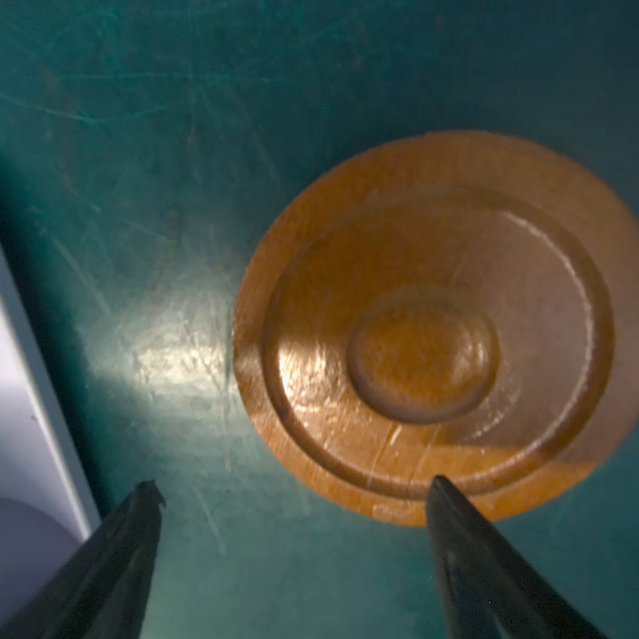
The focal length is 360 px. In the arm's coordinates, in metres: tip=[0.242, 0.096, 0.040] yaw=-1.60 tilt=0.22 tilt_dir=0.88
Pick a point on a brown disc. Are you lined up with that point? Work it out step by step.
Brown disc: pixel (450, 320)
Where the gripper would land: (293, 439)
Offset right in the image ≈ 0.043 m
Offset up in the image ≈ 0.039 m
Image right, in the arm's axes = (cos(yaw), sin(yaw)) = (cos(-1.60), sin(-1.60)) = (-0.029, -1.000)
Image up, in the arm's axes = (-sin(yaw), cos(yaw)) = (1.000, -0.029)
Move = offset right * image right + offset up * image up = 0.043 * (-0.029, -1.000) + 0.039 * (1.000, -0.029) = (0.038, -0.044) m
Target = tip + move = (0.242, 0.096) + (0.038, -0.044) = (0.280, 0.052) m
Length of the move = sqrt(0.038^2 + (-0.044)^2) = 0.058 m
Lined up (within 0.02 m)? 0.058 >= 0.02, so no
